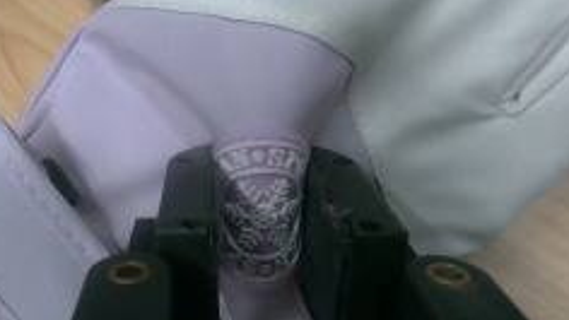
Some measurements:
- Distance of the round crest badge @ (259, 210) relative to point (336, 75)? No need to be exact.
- 0.03 meters
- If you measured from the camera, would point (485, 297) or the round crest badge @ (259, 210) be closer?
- point (485, 297)
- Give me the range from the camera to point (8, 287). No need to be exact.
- 0.09 meters
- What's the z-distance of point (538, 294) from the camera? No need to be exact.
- 0.15 meters
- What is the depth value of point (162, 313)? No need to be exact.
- 0.06 meters
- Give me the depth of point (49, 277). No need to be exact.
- 0.09 meters
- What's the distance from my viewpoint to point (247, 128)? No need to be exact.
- 0.10 meters
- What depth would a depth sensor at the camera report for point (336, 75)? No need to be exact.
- 0.10 meters
